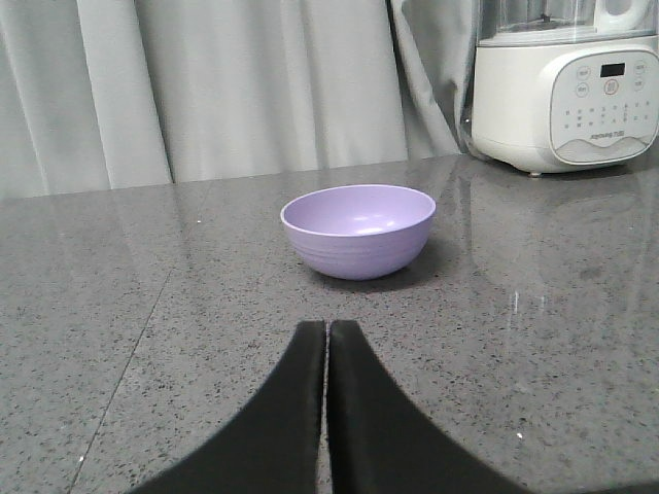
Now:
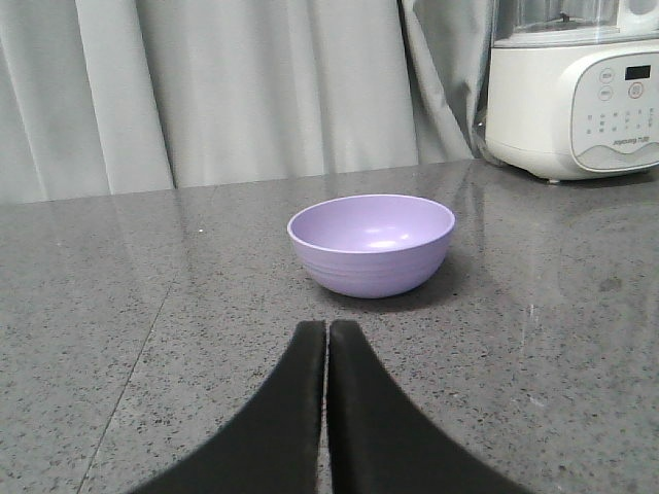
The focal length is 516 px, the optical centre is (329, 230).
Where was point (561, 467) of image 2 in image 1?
[522, 419]
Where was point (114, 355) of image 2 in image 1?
[119, 331]
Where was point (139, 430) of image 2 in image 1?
[144, 394]
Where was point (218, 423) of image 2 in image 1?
[216, 388]
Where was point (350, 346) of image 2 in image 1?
on the gripper
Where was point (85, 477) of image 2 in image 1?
[96, 433]
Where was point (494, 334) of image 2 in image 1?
[470, 310]
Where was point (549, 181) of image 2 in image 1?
[531, 174]
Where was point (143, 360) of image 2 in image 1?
[146, 336]
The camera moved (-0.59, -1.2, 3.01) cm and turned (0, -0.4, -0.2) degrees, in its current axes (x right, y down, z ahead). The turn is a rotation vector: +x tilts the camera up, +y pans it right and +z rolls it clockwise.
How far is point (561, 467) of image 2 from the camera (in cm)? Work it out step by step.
In image 1: (522, 419)
Lens distortion: small
Corrected for the turn = (522, 419) rotated by (0, 0.4, 0.2) degrees = (525, 420)
Disparity in y = 420 - 467 = -47 px
Pixels from centre = 420 - 230 = 190 px
Depth = (focal length * move down - pixels from centre * move ahead) / disparity = (516 * (-1.2) - 190 * 3.01) / (-47) = (-619.2 - 571.9) / (-47) = -1191.1 / (-47) = 25.3 cm
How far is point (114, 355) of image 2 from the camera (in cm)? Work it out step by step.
In image 1: (119, 331)
Lens distortion: small
Corrected for the turn = (119, 331) rotated by (0, 0.4, 0.2) degrees = (123, 330)
Disparity in y = 330 - 355 = -25 px
Pixels from centre = 330 - 230 = 100 px
Depth = (focal length * move down - pixels from centre * move ahead) / disparity = (516 * (-1.2) - 100 * 3.01) / (-25) = (-619.2 - 301) / (-25) = -920.2 / (-25) = 36.8 cm
